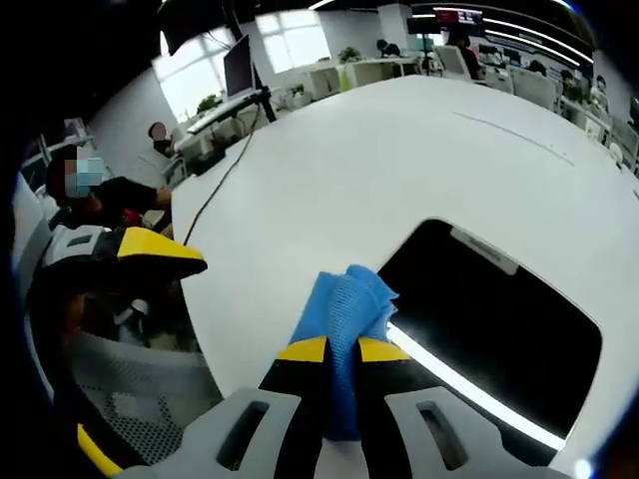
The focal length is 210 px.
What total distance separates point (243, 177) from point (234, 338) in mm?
283

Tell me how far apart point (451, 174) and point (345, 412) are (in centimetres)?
25.3

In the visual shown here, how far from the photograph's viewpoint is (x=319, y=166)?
288 millimetres

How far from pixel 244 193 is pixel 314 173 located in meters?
0.114

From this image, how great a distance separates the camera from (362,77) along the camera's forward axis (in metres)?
2.808

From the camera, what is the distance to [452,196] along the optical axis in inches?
7.51

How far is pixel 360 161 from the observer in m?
0.270

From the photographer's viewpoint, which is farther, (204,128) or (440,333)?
(204,128)

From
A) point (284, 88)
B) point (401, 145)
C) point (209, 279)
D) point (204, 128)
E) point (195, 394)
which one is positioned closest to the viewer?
point (195, 394)

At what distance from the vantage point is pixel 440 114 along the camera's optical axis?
0.344 metres

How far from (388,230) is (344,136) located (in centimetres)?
23.8

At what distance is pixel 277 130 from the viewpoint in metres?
0.479

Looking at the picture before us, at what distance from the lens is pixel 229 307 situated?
0.174m

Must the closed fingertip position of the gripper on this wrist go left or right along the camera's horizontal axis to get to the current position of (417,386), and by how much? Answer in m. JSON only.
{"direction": "right", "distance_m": 0.020}

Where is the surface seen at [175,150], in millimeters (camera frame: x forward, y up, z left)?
(1423, 880, 1460)

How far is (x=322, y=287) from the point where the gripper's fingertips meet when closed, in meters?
0.033

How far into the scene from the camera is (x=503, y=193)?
6.88 inches

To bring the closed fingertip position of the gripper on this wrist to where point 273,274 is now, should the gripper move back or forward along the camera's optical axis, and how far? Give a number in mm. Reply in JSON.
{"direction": "forward", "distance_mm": 58}

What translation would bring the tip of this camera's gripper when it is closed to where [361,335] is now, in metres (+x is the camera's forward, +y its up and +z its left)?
(-0.019, 0.005, -0.006)

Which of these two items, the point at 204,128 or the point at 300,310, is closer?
the point at 300,310

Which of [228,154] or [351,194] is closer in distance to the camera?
[351,194]

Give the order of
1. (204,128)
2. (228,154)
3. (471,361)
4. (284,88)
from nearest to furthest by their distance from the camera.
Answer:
(471,361) → (228,154) → (204,128) → (284,88)

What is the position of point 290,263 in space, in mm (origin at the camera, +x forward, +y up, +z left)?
(188, -18, 37)

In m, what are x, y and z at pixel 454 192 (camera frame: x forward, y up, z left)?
(0.193, 0.056, -0.132)

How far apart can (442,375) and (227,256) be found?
0.231 metres

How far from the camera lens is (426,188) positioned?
207 millimetres

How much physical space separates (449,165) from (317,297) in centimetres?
22.7
